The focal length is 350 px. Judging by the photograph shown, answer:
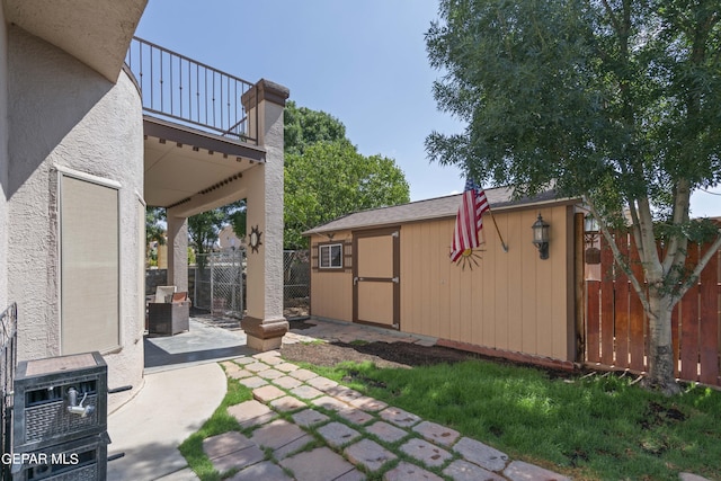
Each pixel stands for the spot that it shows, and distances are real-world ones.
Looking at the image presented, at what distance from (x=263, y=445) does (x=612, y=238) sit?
4226 mm

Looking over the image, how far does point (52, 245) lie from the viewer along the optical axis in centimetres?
272

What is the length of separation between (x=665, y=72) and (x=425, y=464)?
13.3 feet

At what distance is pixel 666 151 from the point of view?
10.8ft

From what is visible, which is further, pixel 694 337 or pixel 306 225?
pixel 306 225

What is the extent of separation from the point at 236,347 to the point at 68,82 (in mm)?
4191

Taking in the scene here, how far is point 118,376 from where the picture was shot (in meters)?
3.31

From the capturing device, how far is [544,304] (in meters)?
5.03

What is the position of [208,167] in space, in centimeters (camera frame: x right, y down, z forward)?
(-246, -119, 559)

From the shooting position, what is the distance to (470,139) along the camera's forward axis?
12.1 feet

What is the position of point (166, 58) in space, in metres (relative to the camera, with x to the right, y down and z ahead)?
(-2.57, -2.42, 4.57)

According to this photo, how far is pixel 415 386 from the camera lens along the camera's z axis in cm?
381

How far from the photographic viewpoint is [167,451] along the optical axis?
259 cm

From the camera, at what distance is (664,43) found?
3.44 metres

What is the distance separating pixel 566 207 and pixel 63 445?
547cm

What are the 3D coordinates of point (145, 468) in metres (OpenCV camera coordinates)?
(-1.47, 1.56, 2.37)

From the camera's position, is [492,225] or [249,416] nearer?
[249,416]

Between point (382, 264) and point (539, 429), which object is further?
point (382, 264)

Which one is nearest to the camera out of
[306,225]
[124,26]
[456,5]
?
[124,26]

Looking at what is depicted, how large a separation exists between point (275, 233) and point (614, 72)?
4.63 meters

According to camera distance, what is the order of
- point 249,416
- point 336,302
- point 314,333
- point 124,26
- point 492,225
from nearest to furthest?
point 124,26 → point 249,416 → point 492,225 → point 314,333 → point 336,302

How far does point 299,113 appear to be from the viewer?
1916 cm

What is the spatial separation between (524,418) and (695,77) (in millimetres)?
3210
